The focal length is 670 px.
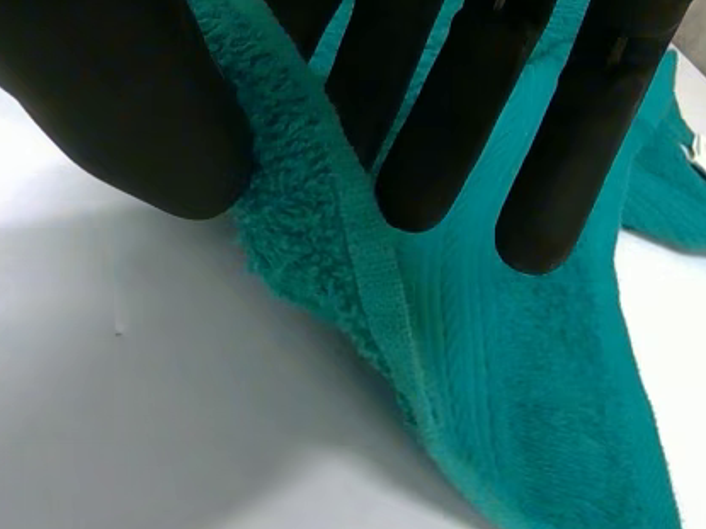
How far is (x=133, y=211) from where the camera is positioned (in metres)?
0.162

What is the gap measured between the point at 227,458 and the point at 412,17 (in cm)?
9.8

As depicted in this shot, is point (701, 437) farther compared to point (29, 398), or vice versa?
point (701, 437)

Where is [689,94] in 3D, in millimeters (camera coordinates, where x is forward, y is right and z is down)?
(537, 267, -135)

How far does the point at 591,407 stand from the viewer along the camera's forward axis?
205mm

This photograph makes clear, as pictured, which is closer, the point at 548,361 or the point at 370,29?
the point at 370,29

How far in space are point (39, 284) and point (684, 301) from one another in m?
0.256

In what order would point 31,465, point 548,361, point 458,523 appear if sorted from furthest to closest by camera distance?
point 548,361 → point 458,523 → point 31,465

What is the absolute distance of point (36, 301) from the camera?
140mm

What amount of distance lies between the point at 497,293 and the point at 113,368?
0.123 metres

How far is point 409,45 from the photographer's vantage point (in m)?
0.135

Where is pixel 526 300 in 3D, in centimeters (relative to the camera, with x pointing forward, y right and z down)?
(22.1, 5.6, 1.2)

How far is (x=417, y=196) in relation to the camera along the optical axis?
0.430ft

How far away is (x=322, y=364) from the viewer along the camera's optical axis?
16.3 cm

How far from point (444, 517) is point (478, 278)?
81mm

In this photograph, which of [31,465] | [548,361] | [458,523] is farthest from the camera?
[548,361]

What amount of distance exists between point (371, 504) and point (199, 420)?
4.3 cm

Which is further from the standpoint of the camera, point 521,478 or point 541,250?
point 521,478

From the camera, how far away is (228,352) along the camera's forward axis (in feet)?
0.504

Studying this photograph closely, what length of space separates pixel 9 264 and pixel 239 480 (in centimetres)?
6.8

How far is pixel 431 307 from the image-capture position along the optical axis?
196 mm

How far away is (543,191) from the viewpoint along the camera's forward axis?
12.3 centimetres

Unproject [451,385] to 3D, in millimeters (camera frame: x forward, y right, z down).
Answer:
(182, 26, 32)
